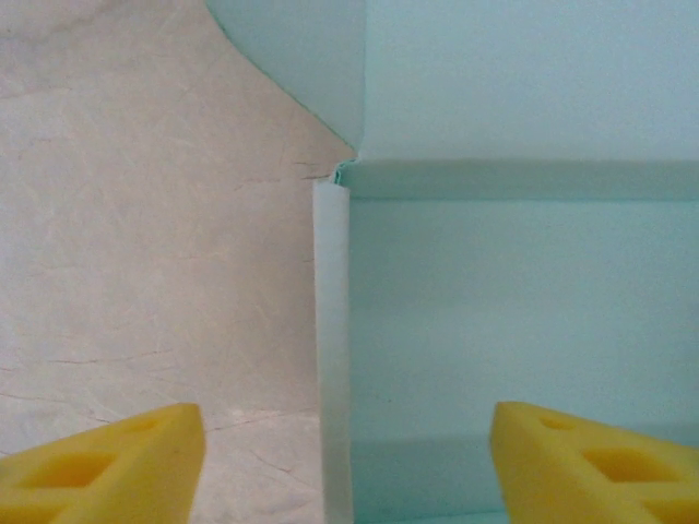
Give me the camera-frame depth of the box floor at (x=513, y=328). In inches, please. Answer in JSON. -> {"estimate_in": 5.9}
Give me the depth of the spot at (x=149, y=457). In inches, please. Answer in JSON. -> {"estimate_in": 2.7}
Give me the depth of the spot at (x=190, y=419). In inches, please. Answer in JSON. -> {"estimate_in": 3.4}
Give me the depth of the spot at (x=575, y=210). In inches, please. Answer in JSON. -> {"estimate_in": 5.6}
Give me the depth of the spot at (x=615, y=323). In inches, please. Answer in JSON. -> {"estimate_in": 5.9}
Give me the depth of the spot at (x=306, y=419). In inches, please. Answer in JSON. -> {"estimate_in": 6.1}
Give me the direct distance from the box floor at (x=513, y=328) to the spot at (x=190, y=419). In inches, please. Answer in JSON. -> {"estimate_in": 4.4}
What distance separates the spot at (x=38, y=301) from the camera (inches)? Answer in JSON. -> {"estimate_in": 5.8}
